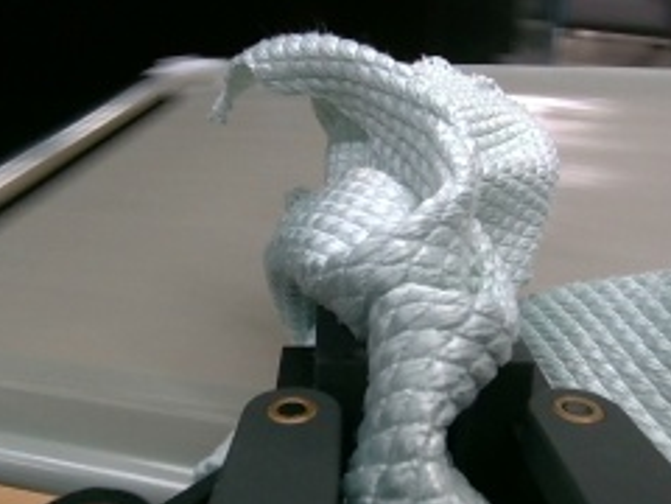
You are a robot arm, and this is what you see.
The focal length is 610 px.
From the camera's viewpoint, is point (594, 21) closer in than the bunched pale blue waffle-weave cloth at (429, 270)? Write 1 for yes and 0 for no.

0

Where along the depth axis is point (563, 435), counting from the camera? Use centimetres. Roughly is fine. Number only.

7

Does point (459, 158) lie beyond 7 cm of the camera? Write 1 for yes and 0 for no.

1

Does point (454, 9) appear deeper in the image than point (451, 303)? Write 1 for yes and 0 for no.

1

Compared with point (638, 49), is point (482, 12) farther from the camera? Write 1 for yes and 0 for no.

0

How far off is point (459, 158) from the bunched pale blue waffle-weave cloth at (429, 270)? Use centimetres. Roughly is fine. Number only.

2

